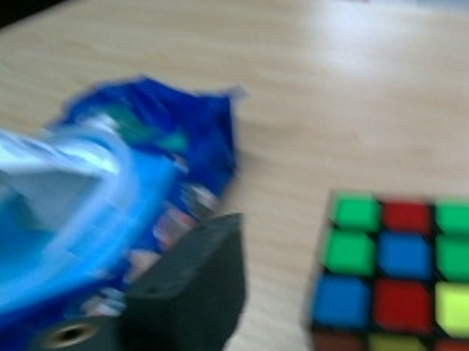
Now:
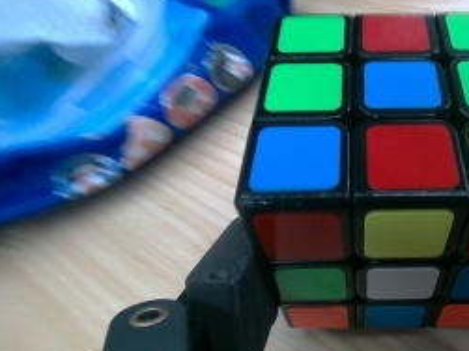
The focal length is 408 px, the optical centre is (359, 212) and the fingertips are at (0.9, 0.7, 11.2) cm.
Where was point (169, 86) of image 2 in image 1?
[159, 222]
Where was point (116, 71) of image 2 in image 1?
[101, 217]
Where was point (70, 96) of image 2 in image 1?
[58, 243]
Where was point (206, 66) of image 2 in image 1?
[183, 202]
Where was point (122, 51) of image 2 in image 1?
[104, 199]
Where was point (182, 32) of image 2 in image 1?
[152, 178]
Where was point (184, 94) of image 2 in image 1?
[172, 227]
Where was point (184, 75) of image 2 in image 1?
[168, 212]
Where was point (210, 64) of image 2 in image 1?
[185, 199]
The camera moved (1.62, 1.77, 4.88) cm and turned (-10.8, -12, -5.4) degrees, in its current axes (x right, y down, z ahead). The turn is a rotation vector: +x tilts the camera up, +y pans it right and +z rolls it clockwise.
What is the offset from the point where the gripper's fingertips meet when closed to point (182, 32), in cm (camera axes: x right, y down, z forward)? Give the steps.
Same point in image 1: (152, 178)
Lens distortion: small
Corrected for the turn = (152, 178) rotated by (10.8, 12, 5.4) degrees = (252, 89)
Parallax in x = 252 - 182 = 70 px
Pixels from centre = 252 - 359 = -107 px
Depth = (focal length · move right - pixels from centre · move ahead) / parallax = (408 · 1.62 - (-107) · 4.88) / 70 = (660.96 - (-522.16)) / 70 = 1183.12 / 70 = 16.9 cm
Right of the camera = (x - centre x) · depth / focal length = (182 - 359) · 16.9 / 408 = -7.3 cm
Down from the camera = (y - centre y) · depth / focal length = (32 - 212) · 16.9 / 408 = -7.5 cm
From the fingertips = (right, down, depth) - fingertips = (-7.3, -7.5, 16.9) - (0.9, 0.7, 11.2) = (-8.2, -8.2, 5.7) cm
Between the fingers? no
